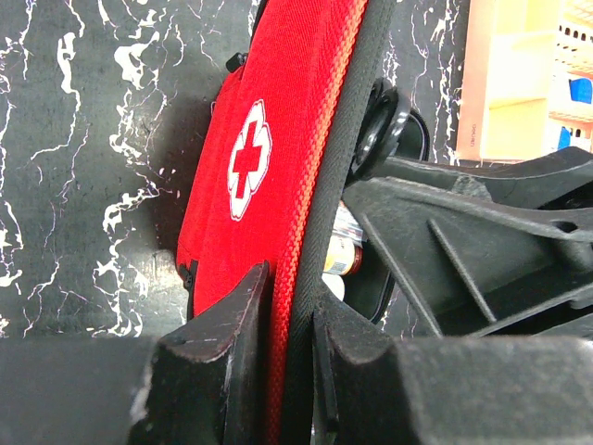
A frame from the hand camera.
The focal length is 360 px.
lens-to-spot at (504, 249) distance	5.6 in
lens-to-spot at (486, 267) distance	5.8 in
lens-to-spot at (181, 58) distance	14.3 in
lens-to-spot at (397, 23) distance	18.3 in
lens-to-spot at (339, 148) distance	3.7 in
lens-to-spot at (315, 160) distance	3.8 in
